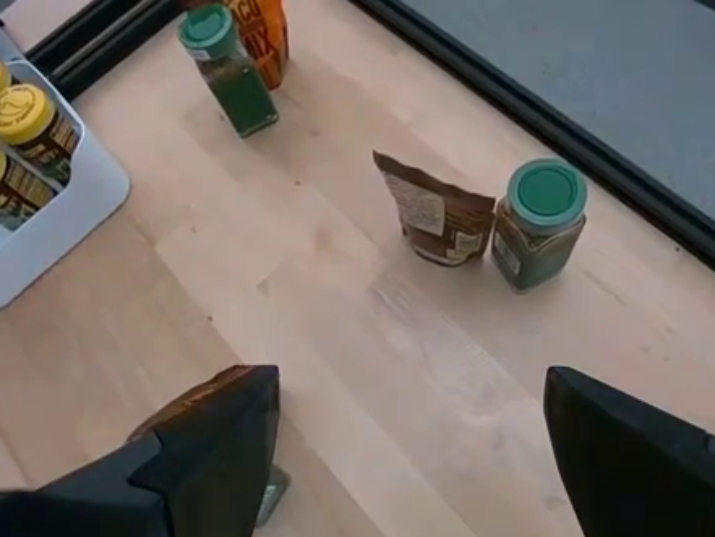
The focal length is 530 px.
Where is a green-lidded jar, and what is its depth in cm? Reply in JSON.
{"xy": [209, 39], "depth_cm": 39.3}
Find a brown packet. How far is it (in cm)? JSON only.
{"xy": [445, 213], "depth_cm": 33.8}
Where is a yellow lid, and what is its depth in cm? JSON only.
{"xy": [20, 114], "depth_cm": 38.8}
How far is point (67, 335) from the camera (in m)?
0.450
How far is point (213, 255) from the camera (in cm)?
45.2
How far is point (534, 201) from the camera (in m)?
0.303
